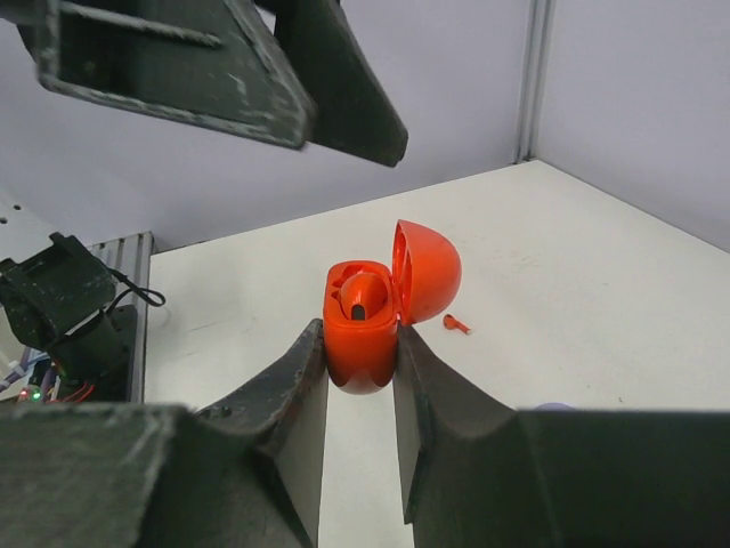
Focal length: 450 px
Operator: Work out how far the spot at pixel [300, 363] is from the camera's viewpoint. Roughly is fine.
Robot: 4 in.
Operator: Is the spot at pixel [551, 122] more in the foreground than the spot at pixel [491, 299]?
a. No
b. Yes
Robot: a
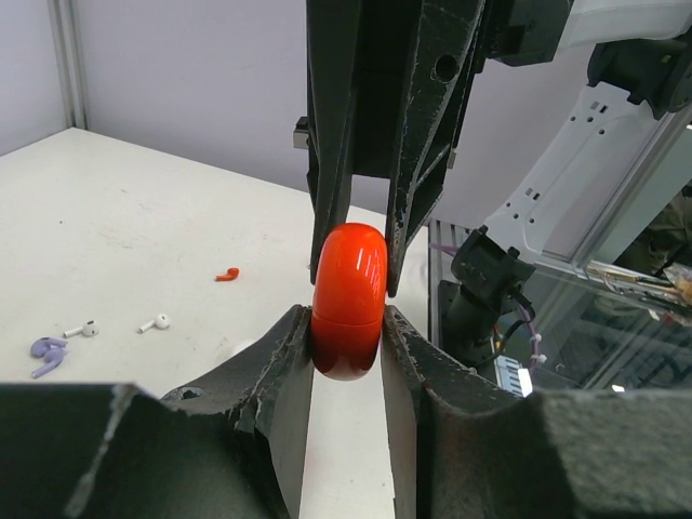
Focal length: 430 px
Operator: Work out how far the spot at pixel [447, 291] is from the camera's viewpoint.
a. 42 in
b. 25 in
c. 71 in
Robot: b
Operator: Is the spot at pixel [256, 242] more in the foreground than the spot at pixel [651, 120]?
a. No
b. Yes
Robot: a
